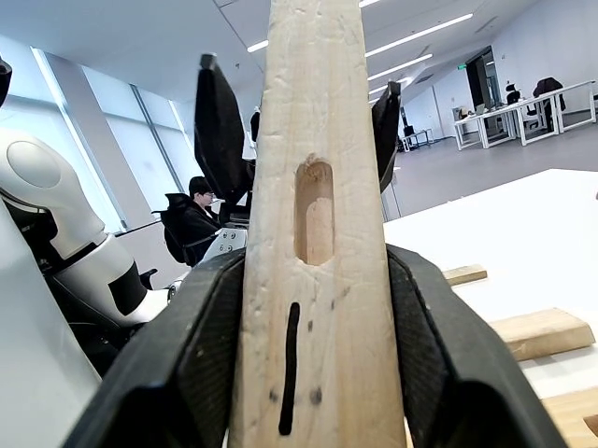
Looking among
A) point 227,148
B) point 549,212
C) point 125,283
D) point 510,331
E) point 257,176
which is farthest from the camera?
point 549,212

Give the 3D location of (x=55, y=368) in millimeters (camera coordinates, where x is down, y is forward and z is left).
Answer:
(115, 248, 224)

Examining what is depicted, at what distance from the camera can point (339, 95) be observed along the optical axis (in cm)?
9.6

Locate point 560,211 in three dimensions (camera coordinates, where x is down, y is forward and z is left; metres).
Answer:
(-0.045, 0.480, -0.424)

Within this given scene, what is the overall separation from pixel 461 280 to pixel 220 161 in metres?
0.347

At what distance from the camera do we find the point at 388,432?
2.51 inches

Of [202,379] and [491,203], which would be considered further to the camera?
[491,203]

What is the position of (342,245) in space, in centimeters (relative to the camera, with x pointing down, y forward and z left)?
(0.2, 7.9, -0.9)

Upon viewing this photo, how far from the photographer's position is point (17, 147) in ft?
0.852

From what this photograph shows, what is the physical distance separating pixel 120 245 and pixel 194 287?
13.74 inches

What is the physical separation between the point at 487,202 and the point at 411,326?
28.06 inches

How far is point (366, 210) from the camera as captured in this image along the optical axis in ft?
0.273

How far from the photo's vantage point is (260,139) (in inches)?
3.71

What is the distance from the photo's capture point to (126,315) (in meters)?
0.337

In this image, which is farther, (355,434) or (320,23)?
(320,23)

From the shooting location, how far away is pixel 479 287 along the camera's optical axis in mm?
359

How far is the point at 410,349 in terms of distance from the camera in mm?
67

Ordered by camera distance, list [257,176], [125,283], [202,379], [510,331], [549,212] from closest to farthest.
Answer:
[202,379]
[257,176]
[510,331]
[125,283]
[549,212]

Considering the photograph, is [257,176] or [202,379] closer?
[202,379]

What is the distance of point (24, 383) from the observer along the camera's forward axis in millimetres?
221

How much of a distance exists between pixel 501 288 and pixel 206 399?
37.8 centimetres

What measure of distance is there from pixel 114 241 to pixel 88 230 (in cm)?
3.6

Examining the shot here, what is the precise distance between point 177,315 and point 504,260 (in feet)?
1.488
